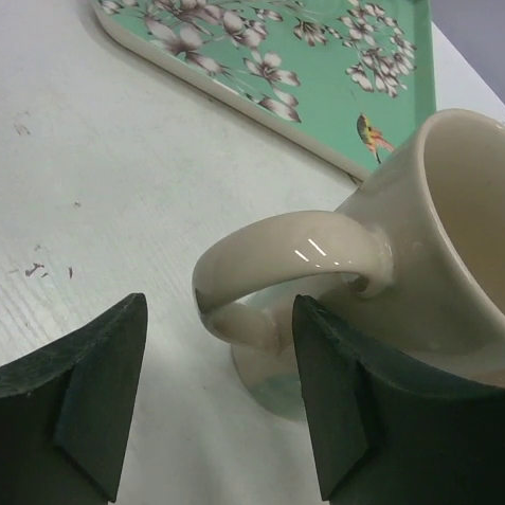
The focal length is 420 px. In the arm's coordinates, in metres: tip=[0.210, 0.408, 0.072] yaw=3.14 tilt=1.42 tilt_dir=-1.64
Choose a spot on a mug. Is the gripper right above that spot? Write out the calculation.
Mug: at (469, 242)
Where the gripper would land: (220, 305)
Offset right in the picture ≈ 0.100 m
Offset up in the picture ≈ 0.032 m
Picture right, in the arm's axes = (cos(yaw), sin(yaw)) = (cos(3.14), sin(3.14)) = (-1.000, 0.002)
Picture up, in the arm's axes = (-sin(yaw), cos(yaw)) = (-0.002, -1.000)
Move = offset right · picture right + offset up · picture up = 0.100 · (-1.000, 0.002) + 0.032 · (-0.002, -1.000) = (-0.100, -0.032) m
Goal = tip + move = (0.210, 0.408) + (-0.100, -0.032) = (0.110, 0.376) m
Distance to move = √((-0.100)² + (-0.032)²) = 0.105 m
Lined up (within 0.02 m)? 0.105 ≥ 0.02, so no
